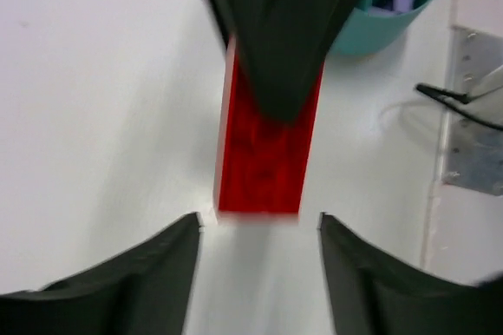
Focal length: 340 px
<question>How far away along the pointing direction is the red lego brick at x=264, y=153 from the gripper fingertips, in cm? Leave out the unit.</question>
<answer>0.6</answer>
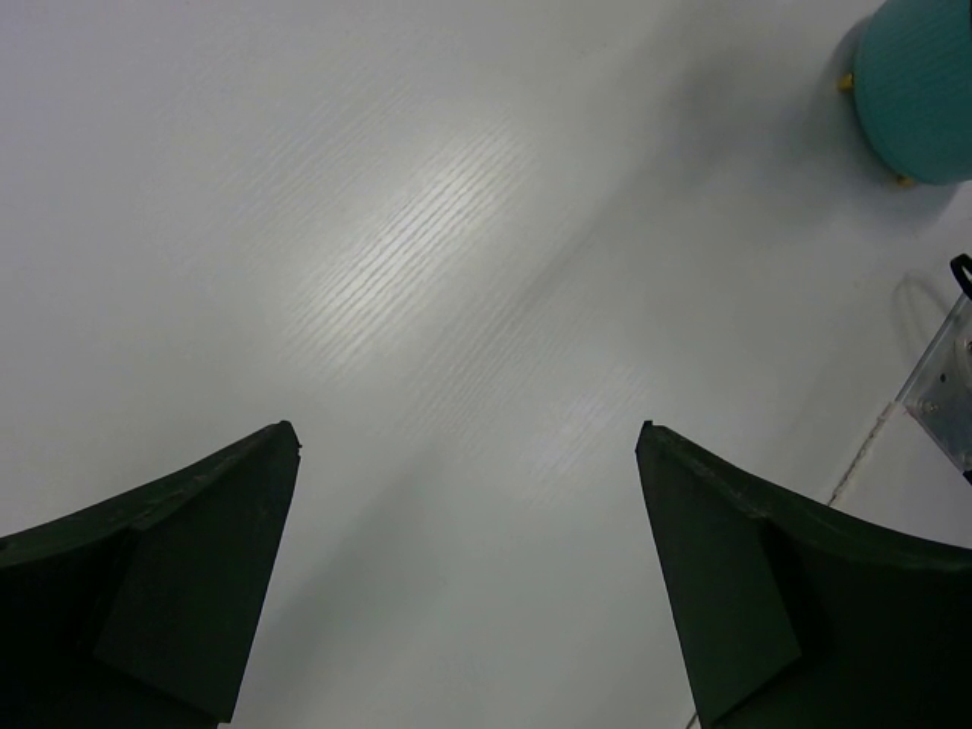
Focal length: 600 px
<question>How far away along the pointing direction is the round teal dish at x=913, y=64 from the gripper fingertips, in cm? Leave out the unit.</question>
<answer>30.7</answer>
